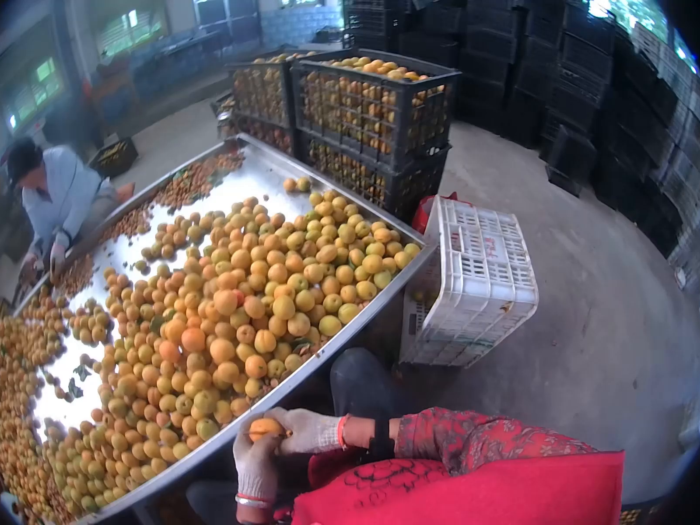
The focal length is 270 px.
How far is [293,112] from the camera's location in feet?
2.81

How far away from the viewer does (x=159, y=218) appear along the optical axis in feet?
2.70

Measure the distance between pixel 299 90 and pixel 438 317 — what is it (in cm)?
82.7

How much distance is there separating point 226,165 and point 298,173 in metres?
0.35

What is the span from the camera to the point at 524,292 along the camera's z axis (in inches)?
22.07

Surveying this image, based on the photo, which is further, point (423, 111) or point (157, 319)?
point (423, 111)

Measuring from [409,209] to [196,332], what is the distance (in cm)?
79.7

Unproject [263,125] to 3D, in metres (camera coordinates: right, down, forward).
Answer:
(-0.377, -0.610, 1.043)

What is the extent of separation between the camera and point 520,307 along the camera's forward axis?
0.58m

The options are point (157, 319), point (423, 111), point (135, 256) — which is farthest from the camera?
point (135, 256)

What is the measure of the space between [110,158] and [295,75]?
81.72 inches

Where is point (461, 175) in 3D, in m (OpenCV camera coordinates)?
(0.785, -0.604, 1.705)

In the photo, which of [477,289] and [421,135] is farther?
[421,135]

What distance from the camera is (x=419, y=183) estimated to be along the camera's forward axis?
0.91 metres

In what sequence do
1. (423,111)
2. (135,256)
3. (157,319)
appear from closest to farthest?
1. (157,319)
2. (423,111)
3. (135,256)

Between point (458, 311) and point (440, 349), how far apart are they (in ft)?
0.90

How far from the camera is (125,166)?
1583mm

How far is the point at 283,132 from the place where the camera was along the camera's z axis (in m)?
0.99

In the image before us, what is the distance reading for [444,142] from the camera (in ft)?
2.88

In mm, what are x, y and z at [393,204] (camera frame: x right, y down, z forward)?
(141, -188, 860)

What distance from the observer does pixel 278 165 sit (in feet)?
3.27

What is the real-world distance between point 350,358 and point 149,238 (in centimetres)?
80.7

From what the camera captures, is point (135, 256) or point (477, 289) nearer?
point (477, 289)
